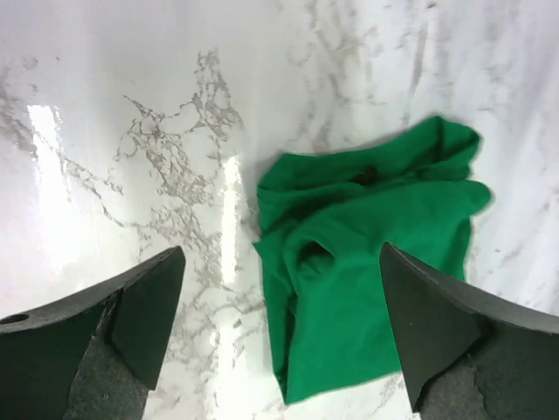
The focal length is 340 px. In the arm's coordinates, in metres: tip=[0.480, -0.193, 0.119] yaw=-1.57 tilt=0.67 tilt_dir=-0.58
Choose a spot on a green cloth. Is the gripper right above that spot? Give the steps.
Green cloth: pixel (330, 207)
Where the gripper would land: (226, 197)
Offset right in the picture ≈ 0.058 m
Offset up in the picture ≈ -0.004 m
Picture right, in the arm's axes = (cos(yaw), sin(yaw)) = (cos(-1.57), sin(-1.57)) = (0.001, -1.000)
Picture up, in the arm's axes = (-sin(yaw), cos(yaw)) = (1.000, 0.001)
Move = offset right × picture right + offset up × picture up = 0.058 × (0.001, -1.000) + (-0.004) × (1.000, 0.001) = (-0.004, -0.058) m
New position = tip + move = (0.480, -0.193) + (-0.004, -0.058) = (0.476, -0.251) m
Length of the move = √((-0.004)² + (-0.058)²) = 0.058 m
Lined up (within 0.02 m)? 0.058 ≥ 0.02, so no
